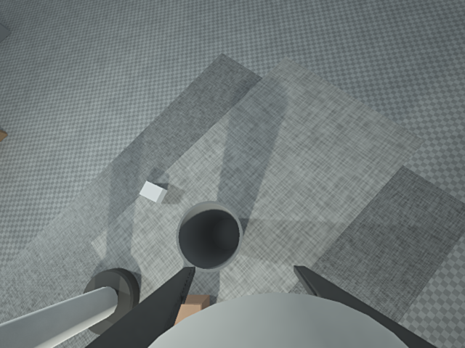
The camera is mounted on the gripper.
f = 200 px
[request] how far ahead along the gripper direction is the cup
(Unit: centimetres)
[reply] About 17.9 cm
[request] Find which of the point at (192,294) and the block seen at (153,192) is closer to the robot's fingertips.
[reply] The point at (192,294)
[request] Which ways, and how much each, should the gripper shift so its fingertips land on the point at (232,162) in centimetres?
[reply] 0.5 cm left / 8.4 cm up / 22.5 cm forward
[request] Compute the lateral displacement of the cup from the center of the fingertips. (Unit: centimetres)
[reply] 4.1 cm left
